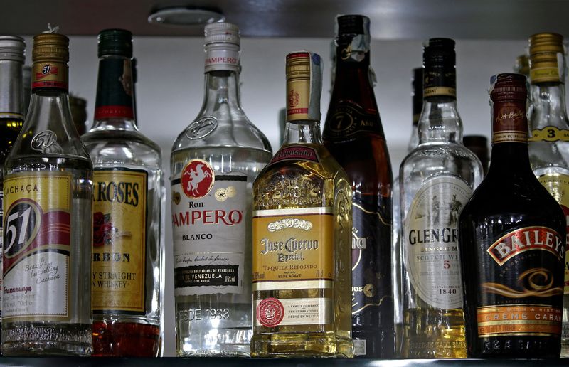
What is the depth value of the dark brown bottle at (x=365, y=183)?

153 centimetres.

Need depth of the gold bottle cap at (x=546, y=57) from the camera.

154 centimetres.

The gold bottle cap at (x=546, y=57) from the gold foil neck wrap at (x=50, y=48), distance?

44 centimetres.

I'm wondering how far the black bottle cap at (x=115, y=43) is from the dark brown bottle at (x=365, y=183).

26 centimetres.

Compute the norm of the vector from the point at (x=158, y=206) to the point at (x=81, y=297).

14 centimetres.

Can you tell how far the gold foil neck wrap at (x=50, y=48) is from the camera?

145 centimetres.

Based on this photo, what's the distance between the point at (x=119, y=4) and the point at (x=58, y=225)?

33 centimetres.

